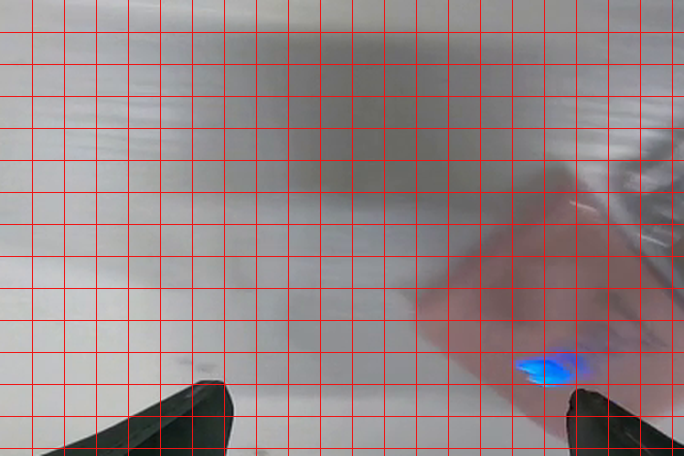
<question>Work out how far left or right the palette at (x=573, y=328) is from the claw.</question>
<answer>right by 4.4 cm</answer>
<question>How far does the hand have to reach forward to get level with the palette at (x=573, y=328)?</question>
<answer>around 2.2 cm</answer>
